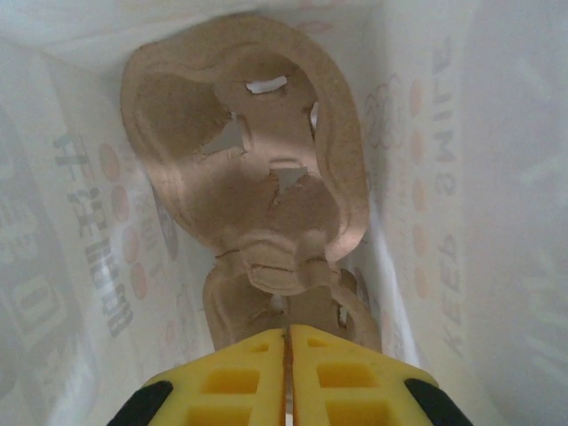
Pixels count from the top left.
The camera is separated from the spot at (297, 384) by 6.3cm.
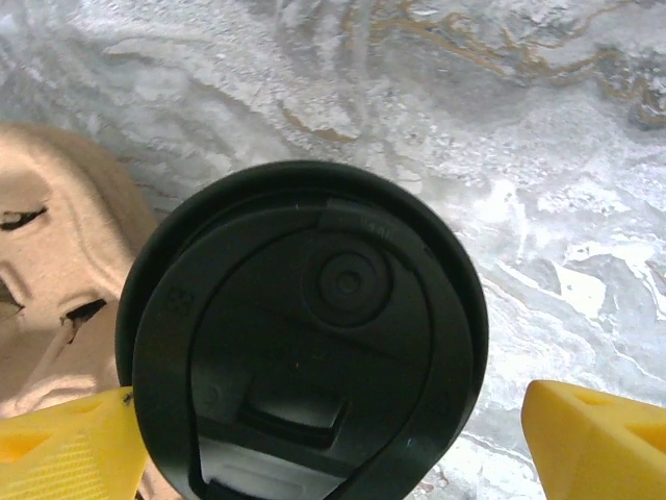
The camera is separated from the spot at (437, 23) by 18.4cm.
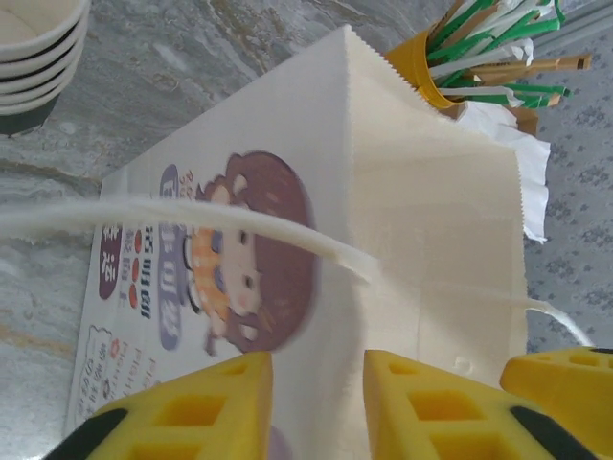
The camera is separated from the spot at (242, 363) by 8.2cm.
